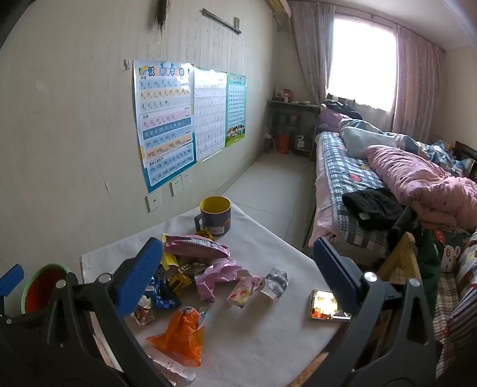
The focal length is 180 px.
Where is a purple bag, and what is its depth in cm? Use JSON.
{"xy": [197, 247], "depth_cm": 39.3}
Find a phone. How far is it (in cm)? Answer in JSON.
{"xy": [326, 305], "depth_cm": 29.3}
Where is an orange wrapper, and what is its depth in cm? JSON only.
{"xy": [182, 333], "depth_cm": 22.3}
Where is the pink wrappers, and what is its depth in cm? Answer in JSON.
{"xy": [221, 277], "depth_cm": 34.8}
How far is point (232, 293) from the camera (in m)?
0.314
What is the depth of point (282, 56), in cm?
203.2
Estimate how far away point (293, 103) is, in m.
2.132
